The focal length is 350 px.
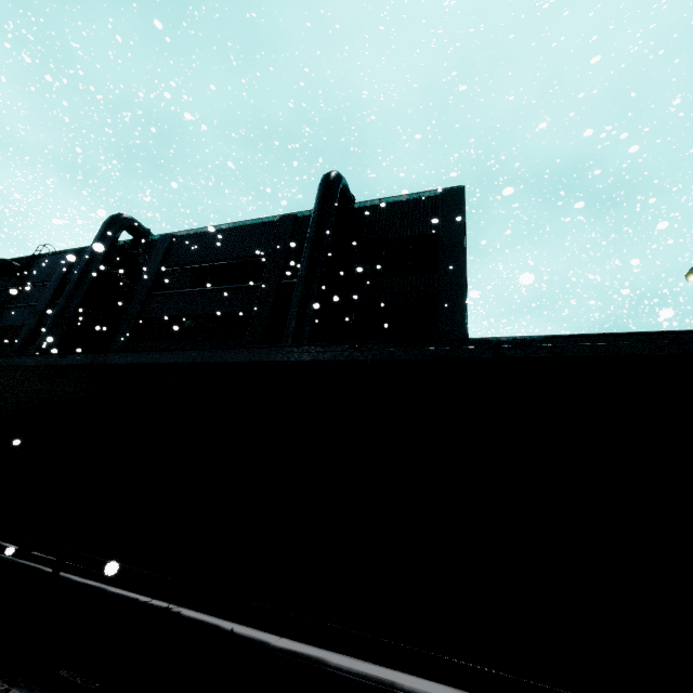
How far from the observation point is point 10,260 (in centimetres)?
2386

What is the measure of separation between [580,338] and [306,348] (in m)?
2.99

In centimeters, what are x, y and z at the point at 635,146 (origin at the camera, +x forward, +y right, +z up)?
(637, 530, 367)

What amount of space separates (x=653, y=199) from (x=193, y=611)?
15.6 m

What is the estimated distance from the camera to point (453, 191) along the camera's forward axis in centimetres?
1489

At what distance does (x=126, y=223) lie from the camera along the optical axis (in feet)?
67.2

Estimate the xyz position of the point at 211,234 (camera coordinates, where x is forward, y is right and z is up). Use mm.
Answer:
(19281, -7502, 6236)

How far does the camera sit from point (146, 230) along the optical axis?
71.5ft

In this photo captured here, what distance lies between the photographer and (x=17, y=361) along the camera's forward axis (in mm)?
6605

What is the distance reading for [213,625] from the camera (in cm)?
590

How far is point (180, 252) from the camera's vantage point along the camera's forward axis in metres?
19.4

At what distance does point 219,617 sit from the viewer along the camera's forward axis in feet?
20.5

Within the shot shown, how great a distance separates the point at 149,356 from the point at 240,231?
14922 mm

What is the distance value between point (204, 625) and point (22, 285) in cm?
2768

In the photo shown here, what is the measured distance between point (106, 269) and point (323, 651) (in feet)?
75.9

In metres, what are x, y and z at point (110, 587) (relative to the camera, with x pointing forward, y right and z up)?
(7.09, -4.82, -4.93)

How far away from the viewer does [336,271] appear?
607 inches

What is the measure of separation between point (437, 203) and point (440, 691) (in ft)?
50.4
